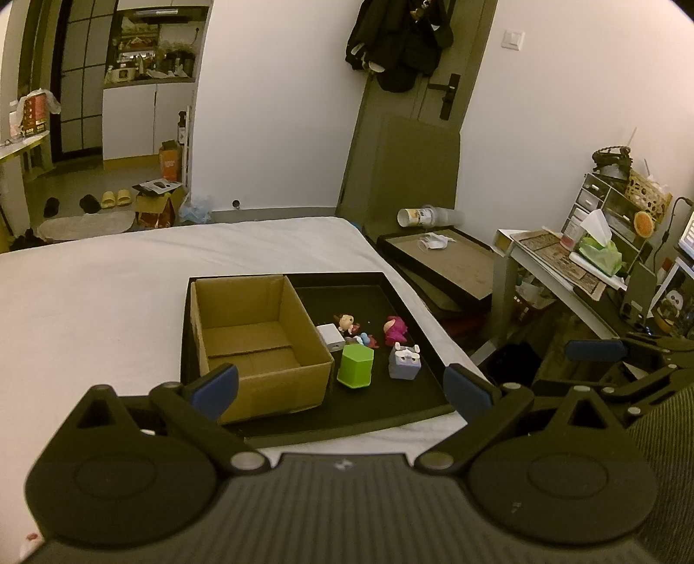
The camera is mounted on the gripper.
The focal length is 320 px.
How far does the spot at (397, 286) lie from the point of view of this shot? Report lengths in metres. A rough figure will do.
0.71m or so.

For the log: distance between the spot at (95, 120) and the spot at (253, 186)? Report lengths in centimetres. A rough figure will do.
I get 206cm.

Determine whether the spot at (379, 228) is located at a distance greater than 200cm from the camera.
No.

